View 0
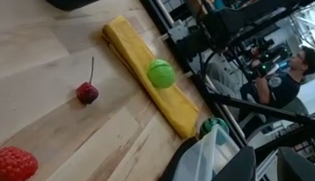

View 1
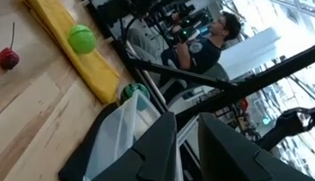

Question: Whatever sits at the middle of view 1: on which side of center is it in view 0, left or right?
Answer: right

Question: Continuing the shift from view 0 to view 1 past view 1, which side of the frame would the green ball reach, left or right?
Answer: left

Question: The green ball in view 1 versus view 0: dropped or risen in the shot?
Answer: risen

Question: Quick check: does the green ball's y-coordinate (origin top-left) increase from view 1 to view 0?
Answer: yes

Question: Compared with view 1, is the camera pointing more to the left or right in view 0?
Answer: left

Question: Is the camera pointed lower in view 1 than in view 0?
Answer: yes

